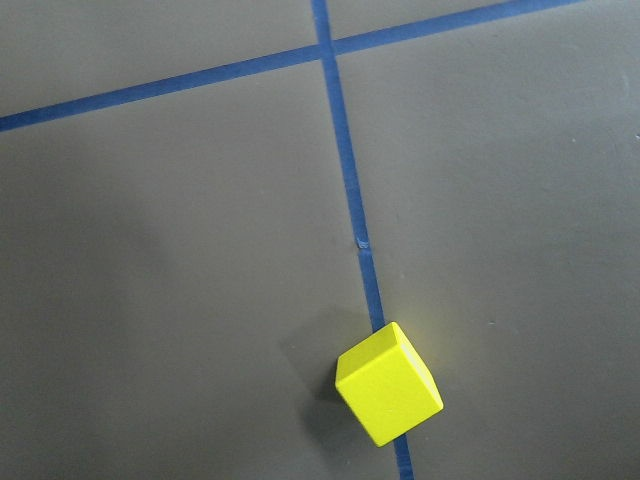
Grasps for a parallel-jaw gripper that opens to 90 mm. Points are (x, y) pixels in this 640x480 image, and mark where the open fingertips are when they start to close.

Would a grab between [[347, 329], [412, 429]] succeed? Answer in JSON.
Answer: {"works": true}

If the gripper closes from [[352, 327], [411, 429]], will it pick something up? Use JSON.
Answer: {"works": true}

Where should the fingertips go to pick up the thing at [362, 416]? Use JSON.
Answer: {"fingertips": [[341, 404], [432, 347]]}

